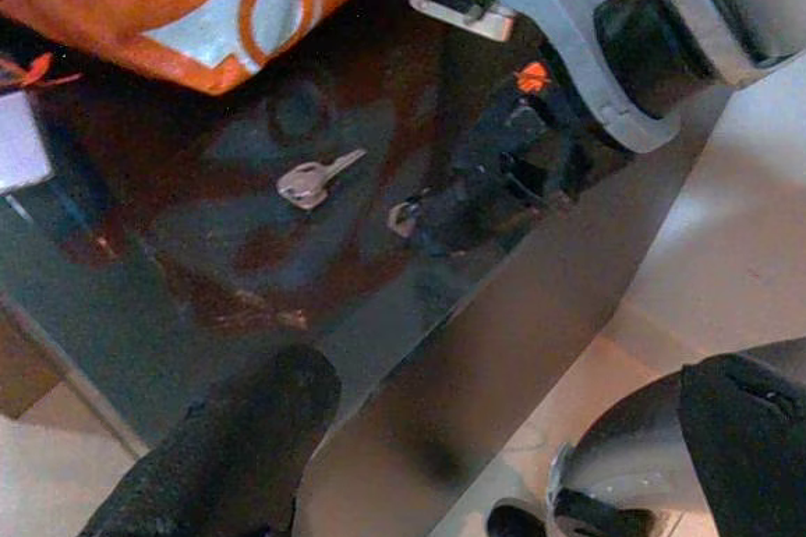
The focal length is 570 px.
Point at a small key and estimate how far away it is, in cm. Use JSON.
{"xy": [301, 187], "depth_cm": 30.5}
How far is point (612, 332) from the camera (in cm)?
85.5
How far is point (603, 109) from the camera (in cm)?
17.8
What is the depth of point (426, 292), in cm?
27.7
